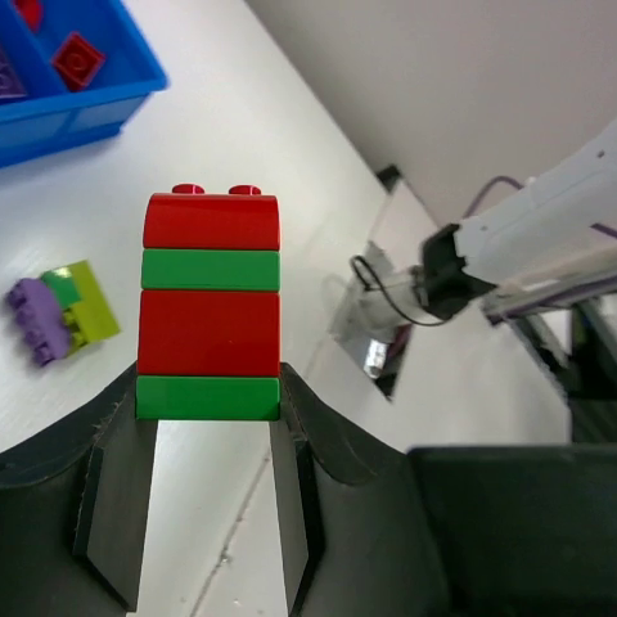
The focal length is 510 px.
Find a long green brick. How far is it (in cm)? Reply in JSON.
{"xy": [163, 397], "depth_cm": 11.1}
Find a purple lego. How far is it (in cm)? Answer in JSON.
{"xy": [39, 309], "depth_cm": 35.6}
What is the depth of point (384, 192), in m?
0.817
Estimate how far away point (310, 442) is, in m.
0.084
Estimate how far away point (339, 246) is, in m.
0.681
